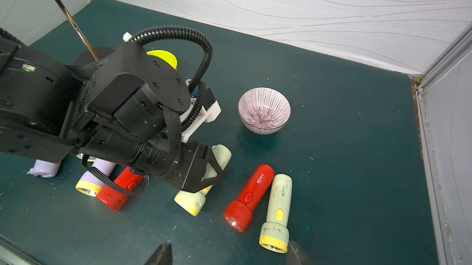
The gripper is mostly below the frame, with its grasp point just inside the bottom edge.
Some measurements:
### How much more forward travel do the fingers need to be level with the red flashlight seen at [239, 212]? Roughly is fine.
about 18 centimetres

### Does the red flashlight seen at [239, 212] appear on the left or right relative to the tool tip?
right

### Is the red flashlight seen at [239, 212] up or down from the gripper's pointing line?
down

